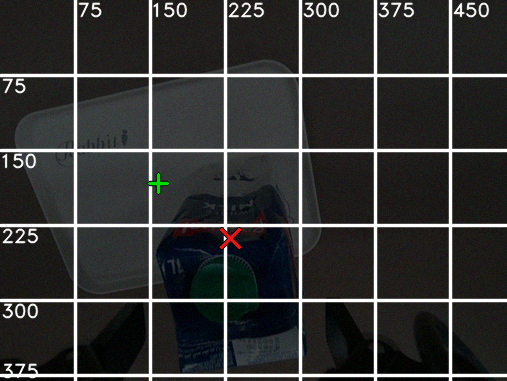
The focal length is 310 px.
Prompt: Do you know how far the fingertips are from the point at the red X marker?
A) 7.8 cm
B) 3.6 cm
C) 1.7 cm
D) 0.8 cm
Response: B

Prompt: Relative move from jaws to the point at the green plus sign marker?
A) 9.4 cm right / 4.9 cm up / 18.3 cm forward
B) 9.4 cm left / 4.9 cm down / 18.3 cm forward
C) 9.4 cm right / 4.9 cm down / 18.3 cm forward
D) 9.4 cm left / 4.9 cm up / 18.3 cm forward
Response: D

